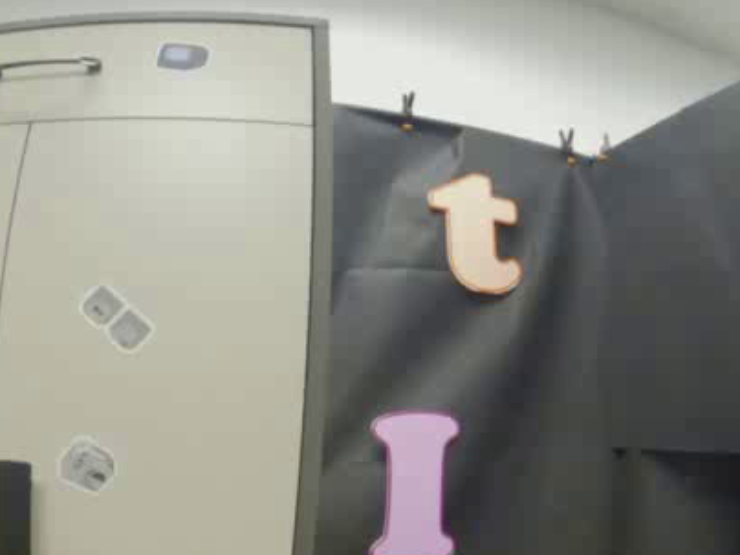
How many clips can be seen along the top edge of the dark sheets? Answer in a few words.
Three clips
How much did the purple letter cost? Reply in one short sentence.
The photo can't tell us what the purple letter cost.
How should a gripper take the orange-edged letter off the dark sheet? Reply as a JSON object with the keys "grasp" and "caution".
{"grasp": "Pinch the upright stem of the letter from both sides", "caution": "Pull away gently so the dark sheet behind it doesn't tear or come loose"}
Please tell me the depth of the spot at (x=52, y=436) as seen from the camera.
From the viewpoint of this photo, the spot at (x=52, y=436) is 38.9 centimetres away.
